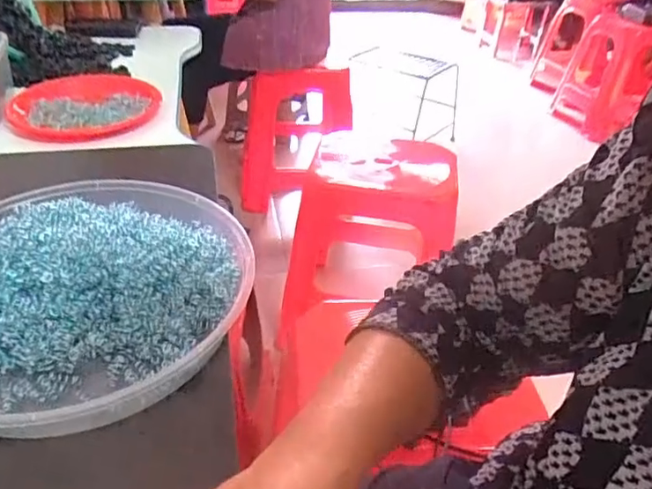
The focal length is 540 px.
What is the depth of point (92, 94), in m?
0.874
